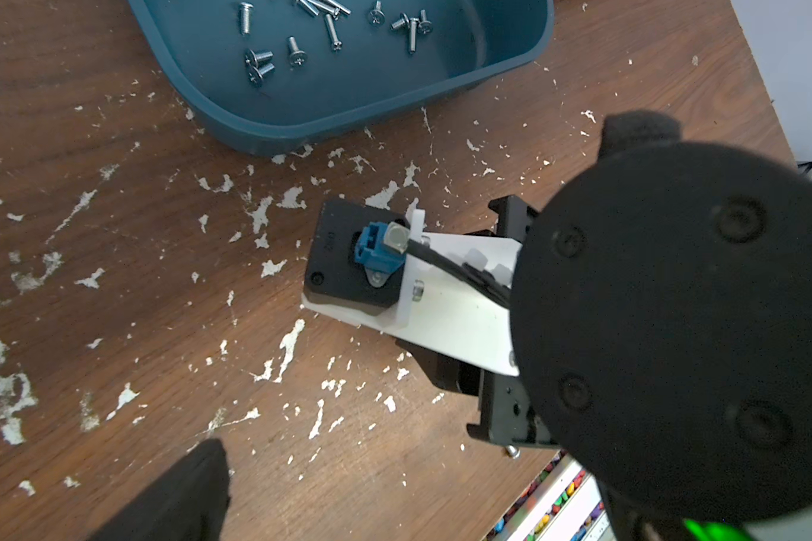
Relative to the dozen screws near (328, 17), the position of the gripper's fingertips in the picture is lower.
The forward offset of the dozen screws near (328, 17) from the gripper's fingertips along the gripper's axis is 9.2 inches.
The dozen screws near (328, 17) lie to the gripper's left.
